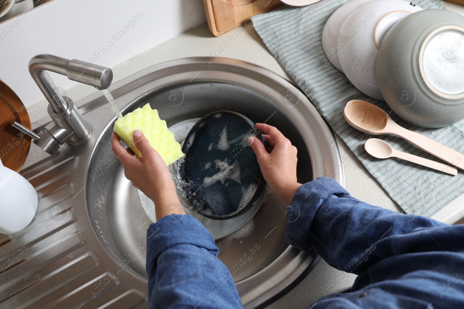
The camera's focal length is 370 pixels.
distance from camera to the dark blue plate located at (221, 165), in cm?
70.7 centimetres
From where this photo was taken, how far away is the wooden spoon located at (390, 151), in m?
0.603 metres
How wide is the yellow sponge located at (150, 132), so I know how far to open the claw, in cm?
7.6 centimetres
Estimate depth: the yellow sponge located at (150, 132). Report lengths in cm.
61.8 centimetres
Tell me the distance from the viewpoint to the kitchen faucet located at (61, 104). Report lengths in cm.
58.4 centimetres
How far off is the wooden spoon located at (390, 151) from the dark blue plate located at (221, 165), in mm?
299 millimetres
